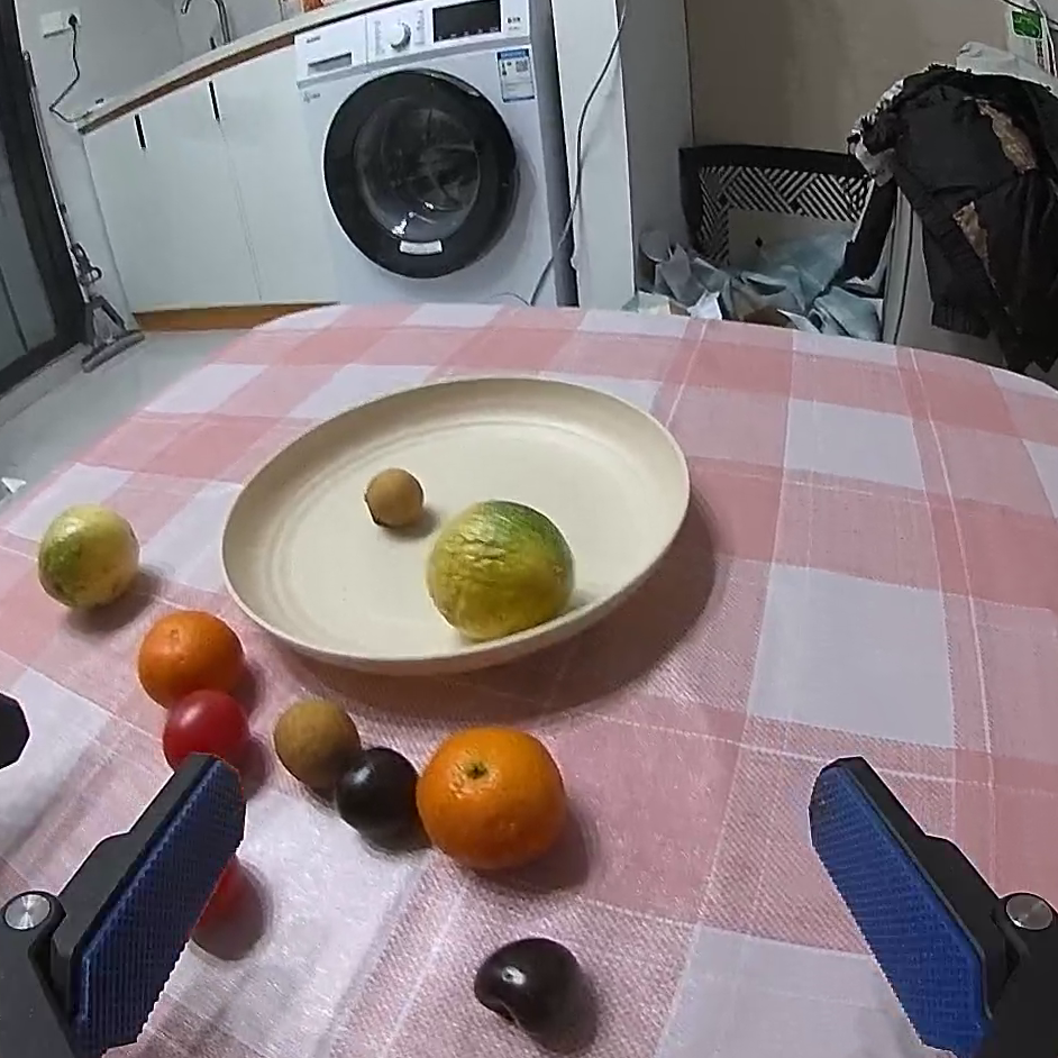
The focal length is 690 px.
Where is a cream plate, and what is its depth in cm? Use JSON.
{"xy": [317, 575], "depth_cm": 28.4}
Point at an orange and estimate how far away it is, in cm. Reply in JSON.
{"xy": [492, 789], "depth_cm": 17.0}
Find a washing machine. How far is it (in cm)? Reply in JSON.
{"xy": [429, 105], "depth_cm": 116.6}
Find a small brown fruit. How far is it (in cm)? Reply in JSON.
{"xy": [317, 742], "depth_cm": 19.6}
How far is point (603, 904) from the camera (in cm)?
17.2
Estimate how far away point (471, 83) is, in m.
1.119
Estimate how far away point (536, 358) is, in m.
0.439
